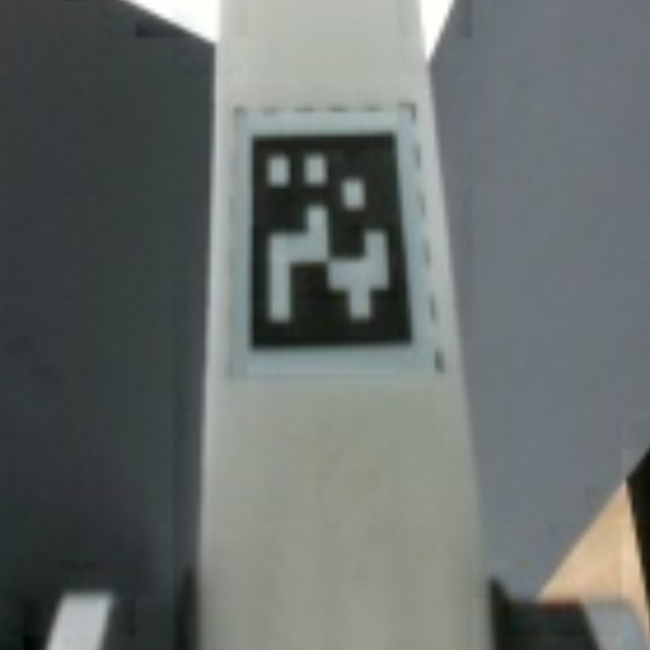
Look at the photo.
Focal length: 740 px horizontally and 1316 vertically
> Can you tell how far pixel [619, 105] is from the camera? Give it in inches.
About 9.5 in
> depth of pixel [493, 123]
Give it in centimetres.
About 24.5 cm
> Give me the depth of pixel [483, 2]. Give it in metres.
About 0.222 m
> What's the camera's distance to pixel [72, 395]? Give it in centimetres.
About 31.2 cm
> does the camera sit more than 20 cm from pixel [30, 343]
Yes
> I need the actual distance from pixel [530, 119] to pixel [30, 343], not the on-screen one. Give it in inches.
About 7.8 in
